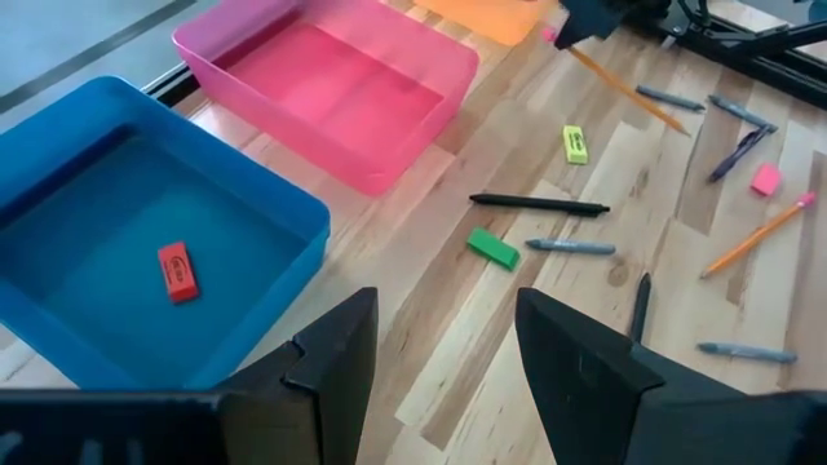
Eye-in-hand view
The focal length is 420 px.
Question: Which item is farther from the fingertips of the robot's gripper, the blue bin near (124, 185) or the red eraser near (178, 277)?
Answer: the blue bin

Question: Which side of the gripper jaws is the grey crayon near (713, 348) on in the image, right or left?
Answer: right

Question: On the screen, to get to the red eraser near (178, 277), which vertical direction does the grey crayon near (713, 348) need to take?
Answer: up

